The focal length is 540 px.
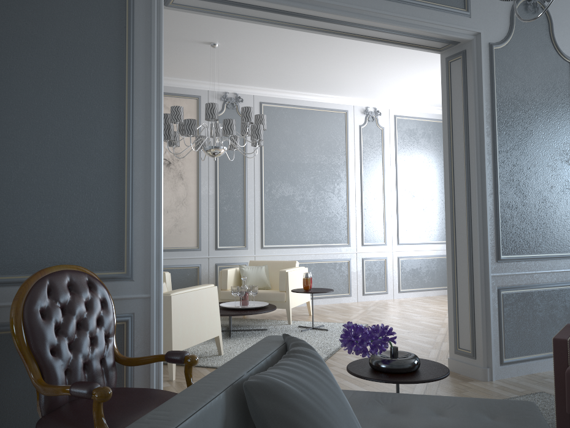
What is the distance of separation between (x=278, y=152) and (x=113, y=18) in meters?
4.41

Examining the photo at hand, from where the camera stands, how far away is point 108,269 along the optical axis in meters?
2.50

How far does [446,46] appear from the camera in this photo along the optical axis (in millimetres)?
3621

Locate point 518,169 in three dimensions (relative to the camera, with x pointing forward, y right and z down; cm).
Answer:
(362, 156, -30)

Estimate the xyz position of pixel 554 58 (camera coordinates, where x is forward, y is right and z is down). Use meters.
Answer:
(3.81, 1.92, -1.11)

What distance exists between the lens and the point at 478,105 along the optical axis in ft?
11.5

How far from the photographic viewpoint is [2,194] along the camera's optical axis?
2328 mm

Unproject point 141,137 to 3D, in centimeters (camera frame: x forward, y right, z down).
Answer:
(258, -68, -36)

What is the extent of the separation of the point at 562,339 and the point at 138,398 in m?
1.82

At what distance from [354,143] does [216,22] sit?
10.6 feet

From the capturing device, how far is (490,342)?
3.46 meters

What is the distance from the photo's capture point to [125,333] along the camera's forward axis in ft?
8.26

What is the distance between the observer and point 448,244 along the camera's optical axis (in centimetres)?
373

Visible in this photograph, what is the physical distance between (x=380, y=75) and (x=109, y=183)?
14.6 feet

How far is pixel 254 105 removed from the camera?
678 centimetres

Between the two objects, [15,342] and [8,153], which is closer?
[15,342]

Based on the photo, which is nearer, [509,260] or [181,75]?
[509,260]

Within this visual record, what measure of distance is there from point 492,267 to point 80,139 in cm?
257

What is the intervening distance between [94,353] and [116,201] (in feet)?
2.27

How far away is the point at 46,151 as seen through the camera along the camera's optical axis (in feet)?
7.89

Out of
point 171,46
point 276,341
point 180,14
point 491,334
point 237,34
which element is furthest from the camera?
point 171,46

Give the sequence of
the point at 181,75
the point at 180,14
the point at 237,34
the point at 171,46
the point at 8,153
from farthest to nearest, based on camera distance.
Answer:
1. the point at 181,75
2. the point at 171,46
3. the point at 237,34
4. the point at 180,14
5. the point at 8,153

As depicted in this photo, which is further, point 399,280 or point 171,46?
point 399,280
